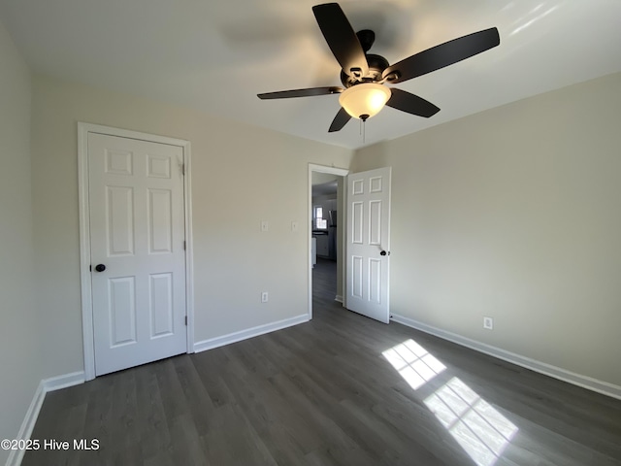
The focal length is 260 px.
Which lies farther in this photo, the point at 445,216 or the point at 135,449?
the point at 445,216

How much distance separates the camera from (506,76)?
193cm

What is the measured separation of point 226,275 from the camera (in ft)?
9.04

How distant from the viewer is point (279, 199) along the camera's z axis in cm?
312

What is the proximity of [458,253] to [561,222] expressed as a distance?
0.87m

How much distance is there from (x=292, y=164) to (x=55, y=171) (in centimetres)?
217

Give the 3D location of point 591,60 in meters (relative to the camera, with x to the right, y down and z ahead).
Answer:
(1.93, -1.18, 1.76)

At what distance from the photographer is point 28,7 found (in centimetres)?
132

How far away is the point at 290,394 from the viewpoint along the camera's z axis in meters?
1.96

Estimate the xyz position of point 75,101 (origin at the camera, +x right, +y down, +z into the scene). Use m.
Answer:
(-1.86, -1.04, 2.02)

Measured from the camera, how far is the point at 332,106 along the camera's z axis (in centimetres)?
238

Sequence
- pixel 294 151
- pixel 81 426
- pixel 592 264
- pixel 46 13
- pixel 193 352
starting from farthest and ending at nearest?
pixel 294 151, pixel 193 352, pixel 592 264, pixel 81 426, pixel 46 13

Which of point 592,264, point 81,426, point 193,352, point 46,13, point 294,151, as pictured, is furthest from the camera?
point 294,151

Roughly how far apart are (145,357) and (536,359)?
3.53 meters

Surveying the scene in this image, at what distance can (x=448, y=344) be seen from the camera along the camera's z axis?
275 cm

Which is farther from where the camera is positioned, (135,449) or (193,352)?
(193,352)

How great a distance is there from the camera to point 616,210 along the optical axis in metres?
1.90

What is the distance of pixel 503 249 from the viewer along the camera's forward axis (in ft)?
8.04

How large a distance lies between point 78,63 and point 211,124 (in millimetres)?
1026

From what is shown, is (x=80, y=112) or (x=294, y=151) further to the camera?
(x=294, y=151)

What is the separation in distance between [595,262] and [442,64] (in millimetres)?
2005

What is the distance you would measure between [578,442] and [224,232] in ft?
10.0

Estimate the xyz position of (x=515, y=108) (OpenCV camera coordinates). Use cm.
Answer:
(187, -113, 233)
